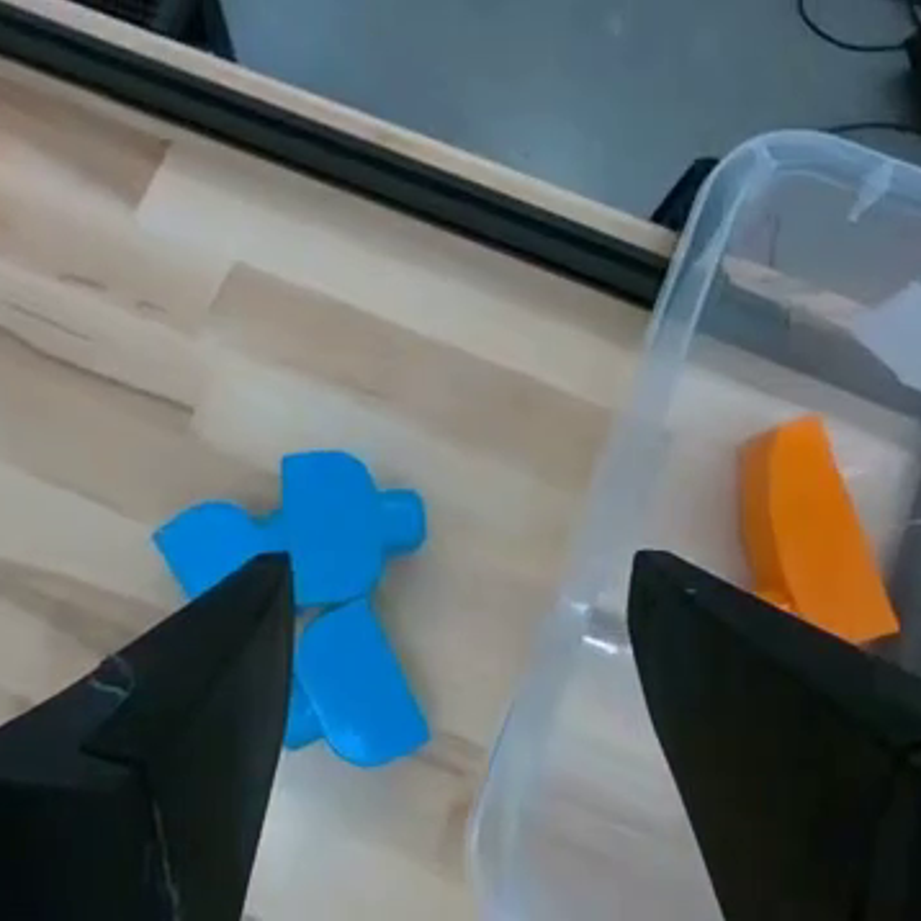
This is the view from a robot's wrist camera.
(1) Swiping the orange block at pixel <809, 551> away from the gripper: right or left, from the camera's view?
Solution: Right
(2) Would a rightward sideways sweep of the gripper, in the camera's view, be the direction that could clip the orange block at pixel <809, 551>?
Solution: Yes
